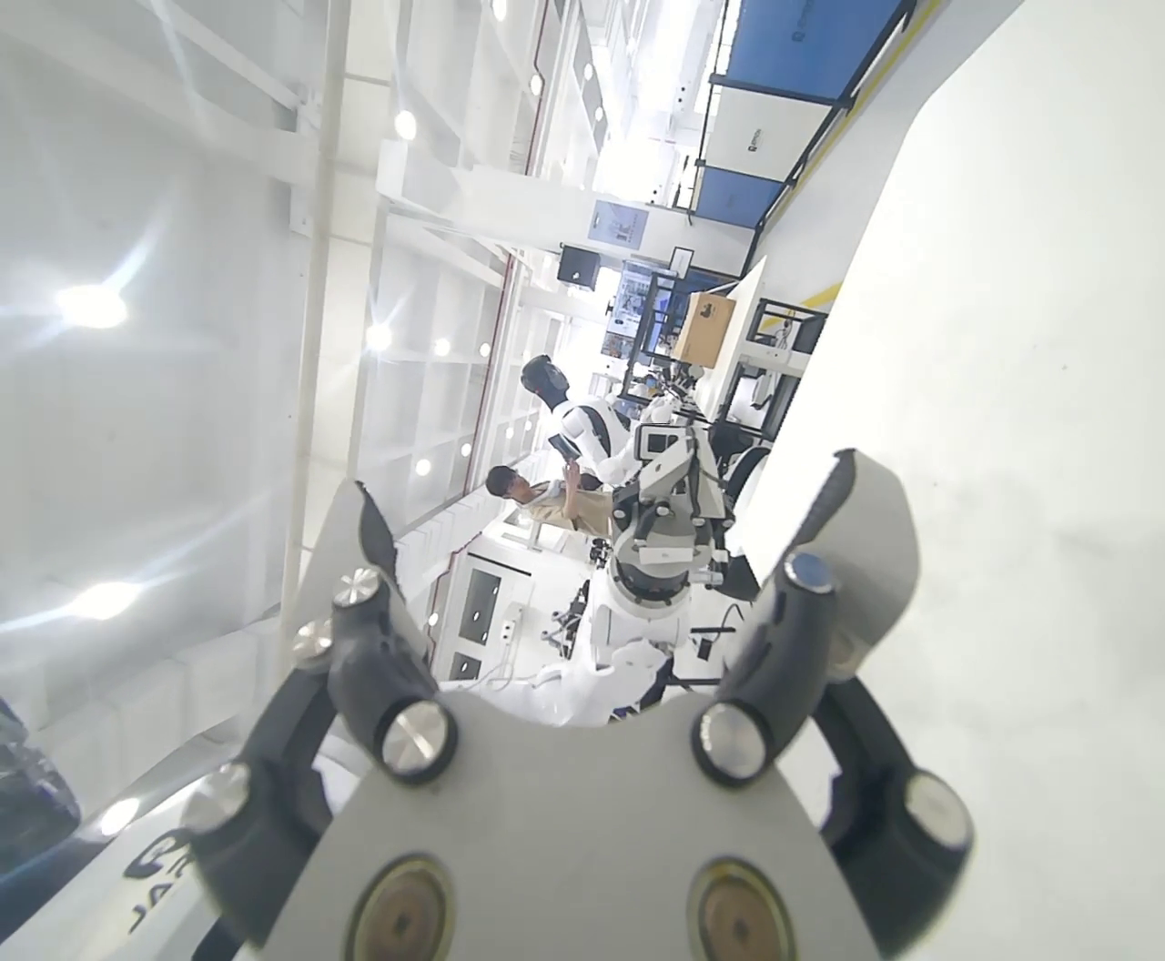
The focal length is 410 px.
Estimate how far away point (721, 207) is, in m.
4.62
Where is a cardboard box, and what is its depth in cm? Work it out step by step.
Pixel: (710, 311)
Endpoints: (693, 363), (715, 295)
Apparent size = √((715 - 693)² + (363 - 295)²) = 71 px
Real size ≈ 28.7 cm
Distance from the camera = focal length · real size / apparent size = 410 · 28.7 / 71 = 165.7 cm
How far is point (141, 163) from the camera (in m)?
2.31
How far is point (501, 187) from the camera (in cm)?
433.6
